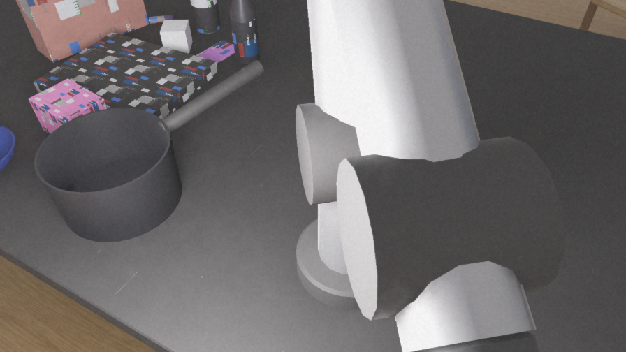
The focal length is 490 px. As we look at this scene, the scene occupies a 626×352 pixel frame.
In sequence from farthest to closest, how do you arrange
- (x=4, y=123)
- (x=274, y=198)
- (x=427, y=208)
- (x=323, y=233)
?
(x=4, y=123) → (x=274, y=198) → (x=323, y=233) → (x=427, y=208)

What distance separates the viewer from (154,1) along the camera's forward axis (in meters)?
1.158

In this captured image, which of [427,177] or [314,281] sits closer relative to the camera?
[427,177]

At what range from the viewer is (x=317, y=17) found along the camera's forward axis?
16.64 inches

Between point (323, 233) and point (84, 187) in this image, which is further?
point (84, 187)

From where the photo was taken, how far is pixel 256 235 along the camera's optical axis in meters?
0.660

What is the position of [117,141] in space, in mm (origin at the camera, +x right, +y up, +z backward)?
(-293, 52, -740)

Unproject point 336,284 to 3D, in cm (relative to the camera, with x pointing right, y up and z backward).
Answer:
(2.7, -12.4, -56.4)

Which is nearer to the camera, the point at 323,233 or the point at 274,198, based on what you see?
the point at 323,233

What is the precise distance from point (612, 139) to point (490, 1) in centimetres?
206.6

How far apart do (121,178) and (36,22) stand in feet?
1.328

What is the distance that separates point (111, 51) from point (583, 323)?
0.892 meters

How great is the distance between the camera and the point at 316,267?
58.1 cm

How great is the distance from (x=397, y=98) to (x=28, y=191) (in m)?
0.634

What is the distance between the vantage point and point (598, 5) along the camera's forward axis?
63.99 inches

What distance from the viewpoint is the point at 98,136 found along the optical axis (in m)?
0.722

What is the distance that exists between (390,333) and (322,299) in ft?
0.280

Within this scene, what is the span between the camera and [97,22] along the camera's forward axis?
993 millimetres

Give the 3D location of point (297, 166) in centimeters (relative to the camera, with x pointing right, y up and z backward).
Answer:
(-2.4, 1.4, -75.5)

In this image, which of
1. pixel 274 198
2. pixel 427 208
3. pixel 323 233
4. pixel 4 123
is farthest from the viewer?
pixel 4 123

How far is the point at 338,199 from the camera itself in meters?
0.339

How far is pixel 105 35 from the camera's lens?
1019 millimetres

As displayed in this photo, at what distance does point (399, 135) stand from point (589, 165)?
596 mm
